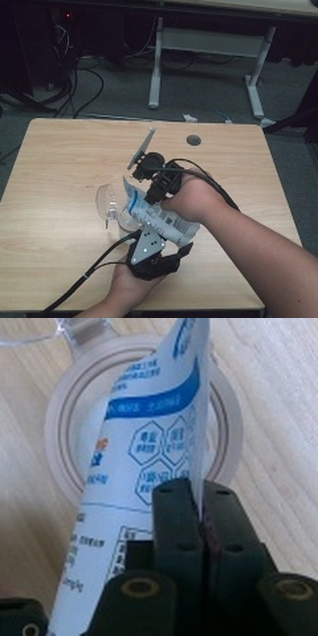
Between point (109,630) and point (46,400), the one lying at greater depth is point (46,400).
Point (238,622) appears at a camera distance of 81 mm.
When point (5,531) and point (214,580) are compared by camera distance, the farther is point (5,531).
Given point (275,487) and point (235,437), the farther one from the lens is point (275,487).
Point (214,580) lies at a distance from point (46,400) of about 215 mm.
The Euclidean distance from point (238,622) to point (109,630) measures 29 mm.
